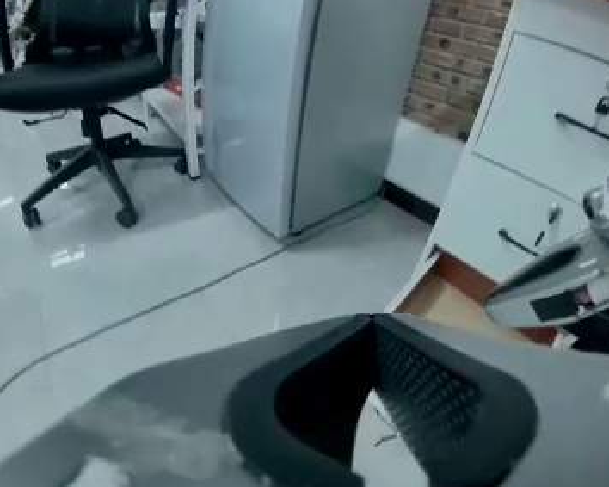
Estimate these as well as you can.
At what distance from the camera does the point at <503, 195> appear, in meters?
The point at <503, 195> is at a depth of 0.310 m.
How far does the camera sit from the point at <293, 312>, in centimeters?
In this image, the depth of the point at <293, 312> is roughly 64.2 cm.
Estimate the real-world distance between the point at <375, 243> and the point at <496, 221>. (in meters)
distance from the point at <375, 243> to the point at <496, 221> is roughly 0.520 m
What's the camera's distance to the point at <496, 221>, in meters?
The camera is separated from the point at <496, 221> by 0.333 m.
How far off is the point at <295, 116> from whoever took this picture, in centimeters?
Relative to the camera, the point at <295, 116> sits at a depth of 53.5 cm.
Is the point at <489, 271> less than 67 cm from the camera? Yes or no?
Yes.
